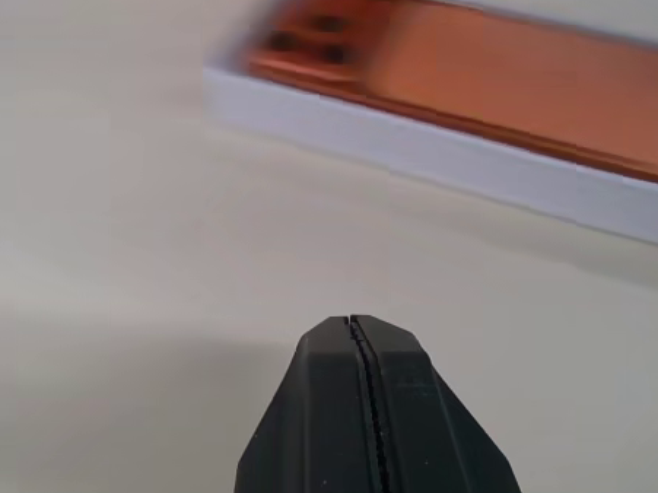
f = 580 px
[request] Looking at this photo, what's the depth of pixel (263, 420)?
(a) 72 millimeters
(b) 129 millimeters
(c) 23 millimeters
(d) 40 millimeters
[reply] a
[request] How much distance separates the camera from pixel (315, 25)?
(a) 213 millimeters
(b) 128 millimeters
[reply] a
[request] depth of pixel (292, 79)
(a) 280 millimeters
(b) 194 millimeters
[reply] b
